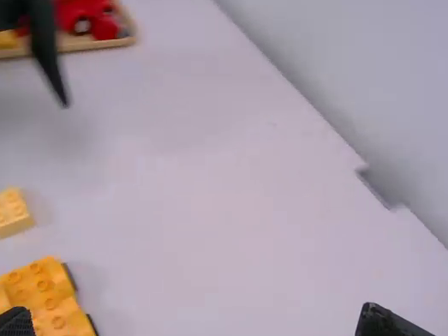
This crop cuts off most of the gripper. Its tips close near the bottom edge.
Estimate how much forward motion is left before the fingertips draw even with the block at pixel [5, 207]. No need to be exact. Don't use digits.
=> Seven inches.
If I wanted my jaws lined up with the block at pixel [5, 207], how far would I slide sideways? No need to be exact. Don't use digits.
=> Six inches left.
